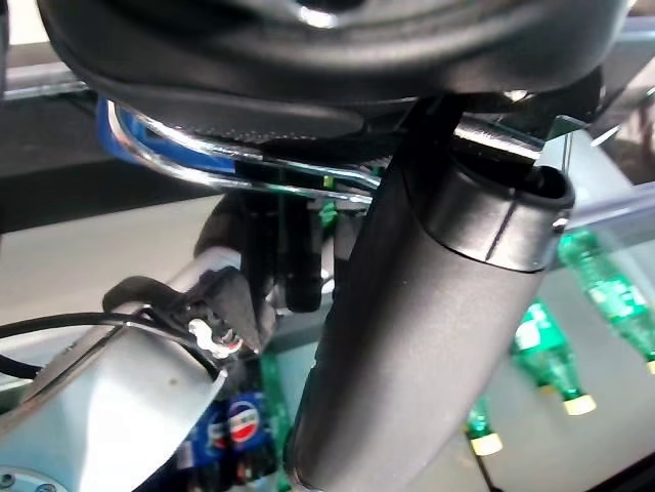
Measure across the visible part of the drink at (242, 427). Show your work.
Real size ≈ 5.2 cm
Opposite edges: (229, 429), (268, 425)
Apparent size = √((268 - 229)² + (429 - 425)²) = 39 px
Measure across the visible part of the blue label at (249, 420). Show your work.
Real size ≈ 4.9 cm
Opposite edges: (229, 424), (265, 418)
Apparent size = √((265 - 229)² + (424 - 418)²) = 36 px
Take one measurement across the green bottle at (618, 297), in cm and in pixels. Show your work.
Real size ≈ 6.0 cm
Opposite edges: (599, 312), (633, 286)
Apparent size = √((633 - 599)² + (312 - 286)²) = 43 px
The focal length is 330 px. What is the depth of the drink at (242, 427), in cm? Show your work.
Distance = focal length · real size / apparent size = 330 · 5.2 / 39 = 44.0 cm
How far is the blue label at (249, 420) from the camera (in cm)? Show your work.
Distance = focal length · real size / apparent size = 330 · 4.9 / 36 = 44.9 cm
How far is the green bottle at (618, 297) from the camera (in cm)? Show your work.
Distance = focal length · real size / apparent size = 330 · 6.0 / 43 = 46.0 cm
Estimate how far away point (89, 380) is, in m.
0.13
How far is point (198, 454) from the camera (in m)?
0.44
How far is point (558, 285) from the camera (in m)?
0.70
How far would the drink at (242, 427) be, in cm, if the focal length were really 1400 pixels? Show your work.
Distance = focal length · real size / apparent size = 1400 · 5.2 / 39 = 186.7 cm
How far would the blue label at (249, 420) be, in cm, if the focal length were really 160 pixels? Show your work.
Distance = focal length · real size / apparent size = 160 · 4.9 / 36 = 21.8 cm
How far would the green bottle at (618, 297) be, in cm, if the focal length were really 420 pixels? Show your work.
Distance = focal length · real size / apparent size = 420 · 6.0 / 43 = 58.6 cm
